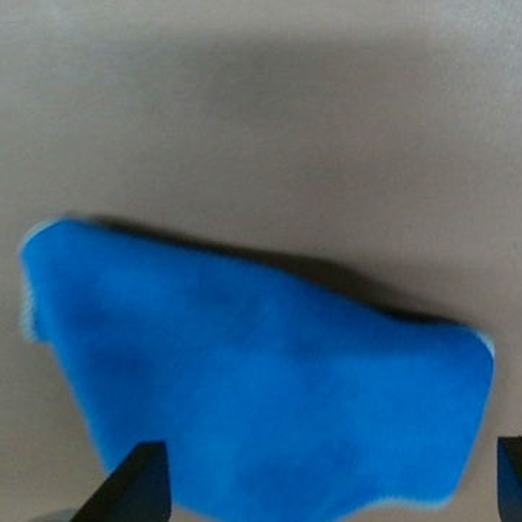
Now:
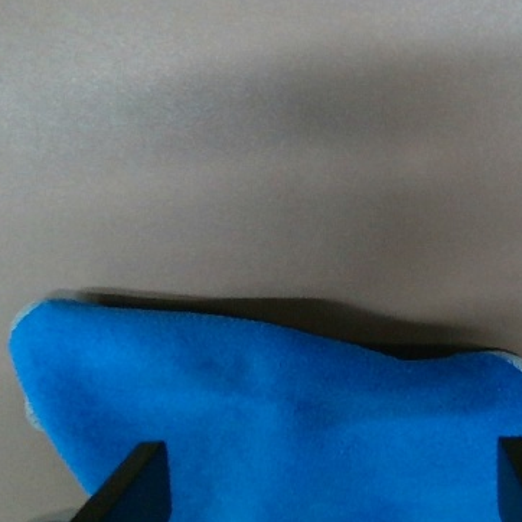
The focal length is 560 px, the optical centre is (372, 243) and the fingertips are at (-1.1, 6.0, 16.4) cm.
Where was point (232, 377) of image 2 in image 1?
[242, 315]
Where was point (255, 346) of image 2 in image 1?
[270, 291]
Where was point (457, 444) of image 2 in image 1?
[424, 400]
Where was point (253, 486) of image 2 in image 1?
[240, 414]
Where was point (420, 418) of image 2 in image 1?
[399, 373]
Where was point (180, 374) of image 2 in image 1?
[193, 306]
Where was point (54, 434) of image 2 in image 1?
[59, 344]
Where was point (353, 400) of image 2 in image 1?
[349, 349]
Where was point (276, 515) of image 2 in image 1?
[257, 441]
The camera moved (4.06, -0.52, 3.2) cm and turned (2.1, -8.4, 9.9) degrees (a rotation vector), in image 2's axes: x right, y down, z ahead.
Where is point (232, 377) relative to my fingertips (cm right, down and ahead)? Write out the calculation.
In image 1: (242, 315)
Lens distortion: small
With the camera's turn undone = (242, 315) rotated by (-2.1, 8.4, -9.9) degrees = (341, 348)
Parallax in x = 341 − 232 = 109 px
Pixels from centre = 341 − 372 = -31 px
Depth = (focal length × move right − pixels from centre × move ahead) ÷ parallax = (560 × 4.06 − (-31) × 3.2) ÷ 109 = (2273.6 − (-99.2)) ÷ 109 = 2372.8 ÷ 109 = 21.8 cm
Right of the camera = (x − centre x) × depth ÷ focal length = (232 − 372) × 21.8 ÷ 560 = -5.5 cm
Down from the camera = (y − centre y) × depth ÷ focal length = (377 − 243) × 21.8 ÷ 560 = 5.2 cm
From the fingertips = (right, down, depth) − fingertips = (-5.5, 5.2, 21.8) − (-1.1, 6.0, 16.4) = (-4.4, -0.8, 5.4) cm
Between the fingers? no
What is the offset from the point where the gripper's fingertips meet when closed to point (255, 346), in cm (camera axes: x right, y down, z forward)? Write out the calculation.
In image 1: (270, 291)
Lens distortion: small
With the camera's turn undone = (270, 291) rotated by (-2.1, 8.4, -9.9) degrees = (364, 320)
Parallax in x = 364 − 255 = 109 px
Pixels from centre = 364 − 372 = -8 px
Depth = (focal length × move right − pixels from centre × move ahead) ÷ parallax = (560 × 4.06 − (-8) × 3.2) ÷ 109 = (2273.6 − (-25.6)) ÷ 109 = 2299.2 ÷ 109 = 21.1 cm
Right of the camera = (x − centre x) × depth ÷ focal length = (255 − 372) × 21.1 ÷ 560 = -4.4 cm
Down from the camera = (y − centre y) × depth ÷ focal length = (346 − 243) × 21.1 ÷ 560 = 3.9 cm
From the fingertips = (right, down, depth) − fingertips = (-4.4, 3.9, 21.1) − (-1.1, 6.0, 16.4) = (-3.3, -2.1, 4.7) cm
Between the fingers? no
